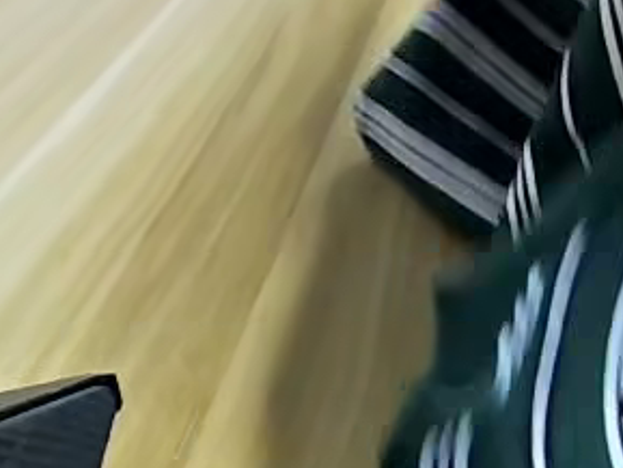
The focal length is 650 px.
Estimate how far pixel (70,341) lies from pixel (113,124) in the physical scene. I need it in millimetres. No need to be exact. Reply in plain English.
My estimate is 100 mm.
Quick one: pixel (22,29) or pixel (76,182), which is farther out from the camera? Reply in plain English.
Pixel (22,29) is the farther one.
How far is pixel (113,124) from me, looking through this camera (millimetres)? No need to be exact. Reply in plain English.
Roughly 250 mm from the viewpoint.
What's the depth to pixel (154,391) (millimetres)? No need to be exact. Reply in plain English.
Depth: 168 mm.
Relative to the camera, is pixel (70,341) nearer than pixel (197,134)? Return a boolean.
True
What's the camera depth reading for pixel (423,134) (millimetres)? No need to be exact. Reply in plain English.
237 mm from the camera.
